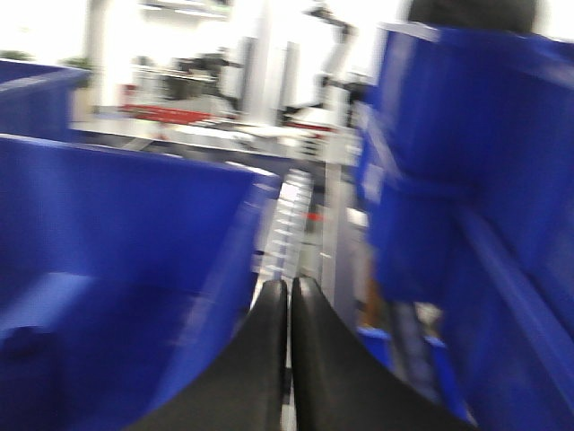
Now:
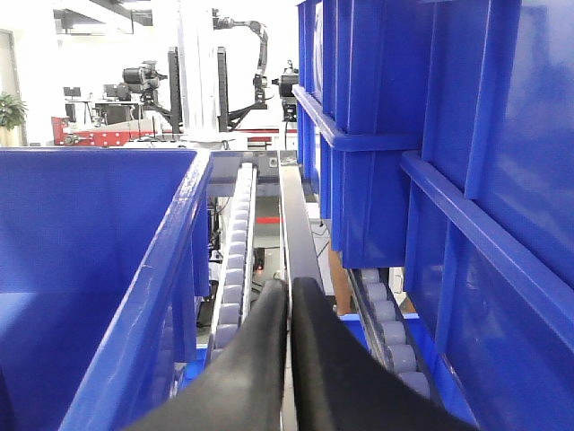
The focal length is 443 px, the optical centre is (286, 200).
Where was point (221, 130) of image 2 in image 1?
[277, 123]
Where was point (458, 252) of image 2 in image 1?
[501, 319]
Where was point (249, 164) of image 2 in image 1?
[305, 173]
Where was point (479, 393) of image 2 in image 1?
out of view
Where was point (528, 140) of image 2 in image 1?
out of view
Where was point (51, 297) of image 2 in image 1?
[110, 282]
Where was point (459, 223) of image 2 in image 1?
[507, 296]
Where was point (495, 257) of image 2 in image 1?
[538, 343]
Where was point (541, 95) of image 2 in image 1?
out of view
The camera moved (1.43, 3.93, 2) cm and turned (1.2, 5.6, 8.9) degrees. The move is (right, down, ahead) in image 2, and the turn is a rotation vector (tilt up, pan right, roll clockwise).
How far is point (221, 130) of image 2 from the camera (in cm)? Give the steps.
Same point in image 1: (277, 123)
Lens distortion: small
With the camera's turn undone = (277, 123) rotated by (-1.2, -5.6, -8.9) degrees = (223, 138)
Parallax in y = 138 - 130 = 8 px, too small to triangulate
Depth ≈ 226.4 cm
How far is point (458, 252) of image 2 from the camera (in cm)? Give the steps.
Same point in image 1: (501, 319)
Lens distortion: small
With the camera's turn undone = (501, 319) rotated by (-1.2, -5.6, -8.9) degrees = (466, 293)
Parallax in y = 293 - 252 = 41 px
Pixels from centre = 293 - 200 = 93 px
Depth = (focal length * move down - pixels from centre * move ahead) / parallax = (443 * 3.93 - 93 * 2) / 41 = (1740.99 - 186) / 41 = 1554.99 / 41 = 37.9 cm
